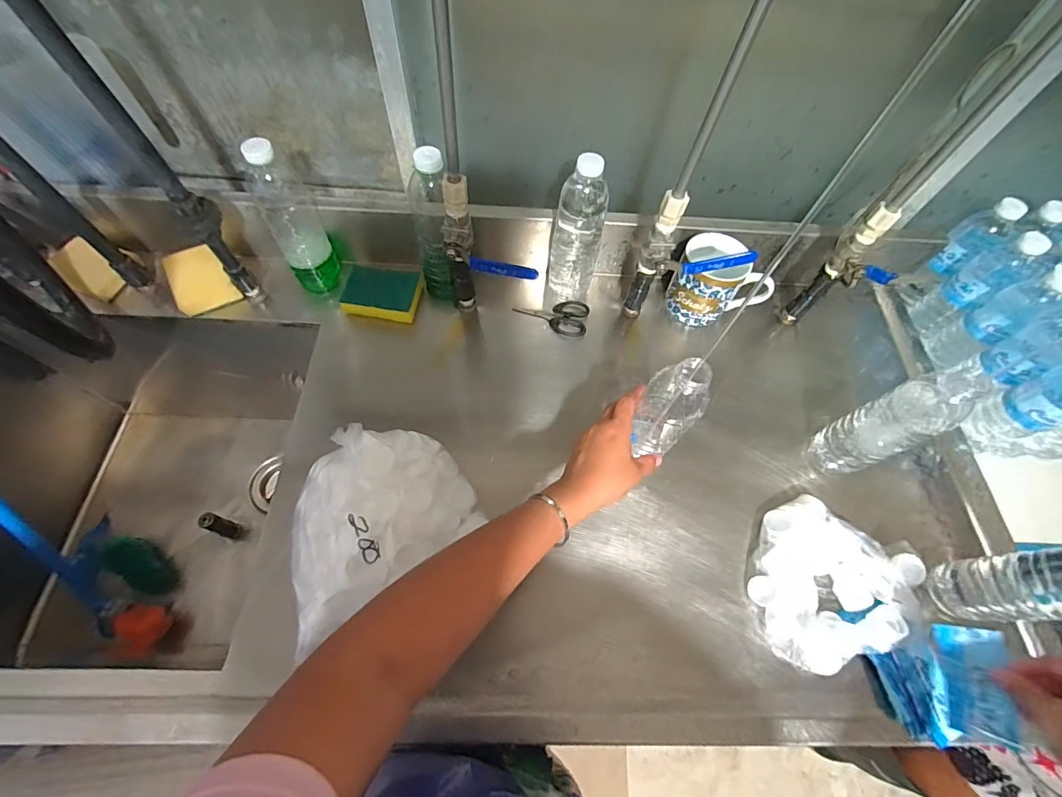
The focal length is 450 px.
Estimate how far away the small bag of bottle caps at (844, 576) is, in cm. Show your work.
Edges: (817, 498), (817, 675)
Real size across the line of sight ≈ 19.6 cm
Size in the image = 675 - 498 = 177 px
Depth = focal length × real size / size in the image = 450 × 19.6 / 177 = 49.8 cm
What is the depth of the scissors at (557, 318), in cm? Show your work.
Edges: (512, 309), (585, 323)
Real size across the line of sight ≈ 11.0 cm
Size in the image = √((585 - 512)² + (323 - 309)²) = 74 px
Depth = focal length × real size / size in the image = 450 × 11.0 / 74 = 66.9 cm
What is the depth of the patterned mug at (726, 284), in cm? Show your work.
Edges: (666, 288), (774, 288)
Real size across the line of sight ≈ 15.6 cm
Size in the image = 774 - 666 = 108 px
Depth = focal length × real size / size in the image = 450 × 15.6 / 108 = 65.0 cm
